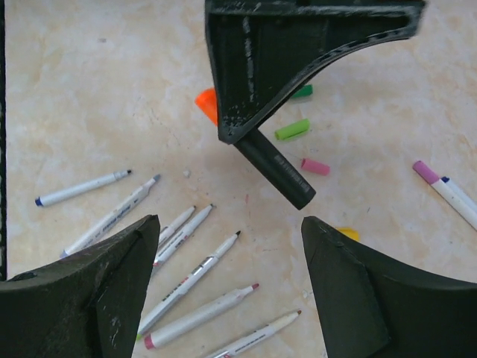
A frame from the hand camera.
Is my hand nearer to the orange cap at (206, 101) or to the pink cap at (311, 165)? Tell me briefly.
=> The answer is the orange cap.
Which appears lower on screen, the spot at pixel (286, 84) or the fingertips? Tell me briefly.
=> The fingertips are lower in the photo.
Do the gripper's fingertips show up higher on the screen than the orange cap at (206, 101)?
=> No.
